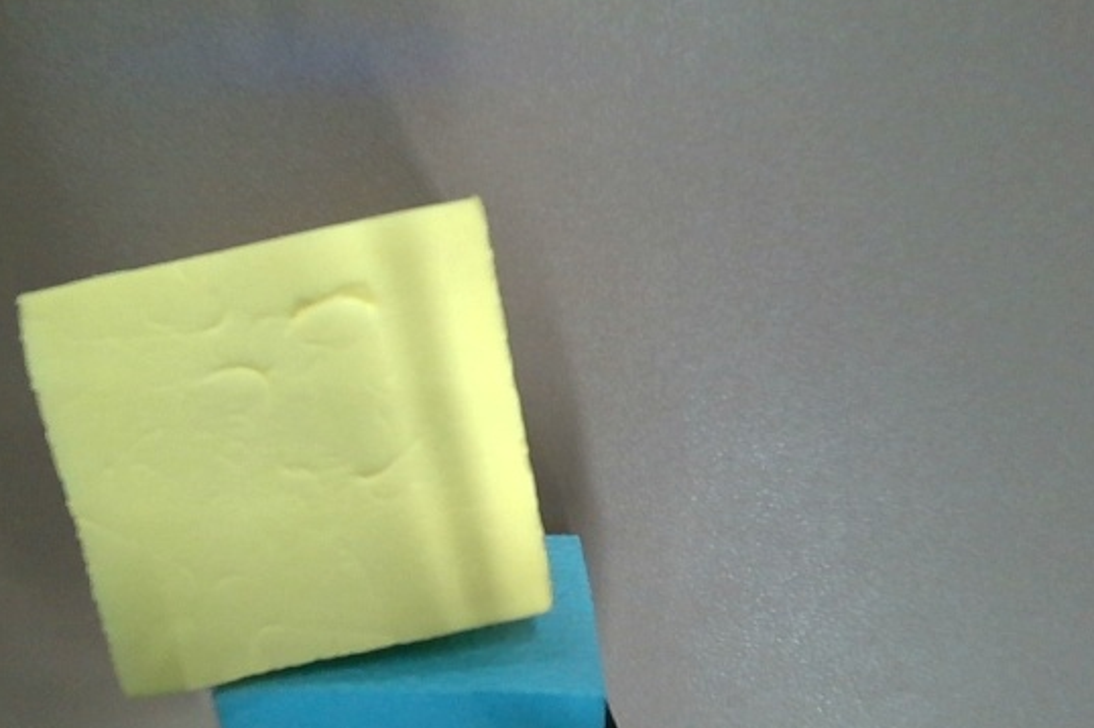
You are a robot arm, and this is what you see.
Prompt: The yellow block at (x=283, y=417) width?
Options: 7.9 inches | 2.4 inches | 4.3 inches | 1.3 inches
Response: 2.4 inches

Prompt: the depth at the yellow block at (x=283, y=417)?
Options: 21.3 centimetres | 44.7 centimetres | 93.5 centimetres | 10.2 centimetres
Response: 10.2 centimetres

